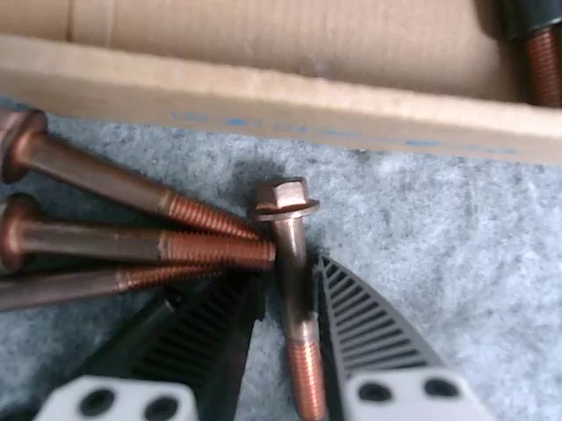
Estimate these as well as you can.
I'd like to know which is nearer the camera: pixel <198, 132> or pixel <322, 102>.

pixel <322, 102>

Find out if pixel <410, 177> is farther than 90mm from the camera

Yes

Tell me how far into the scene pixel <414, 38> sits, measured from the camera. (Unit: mm)

120

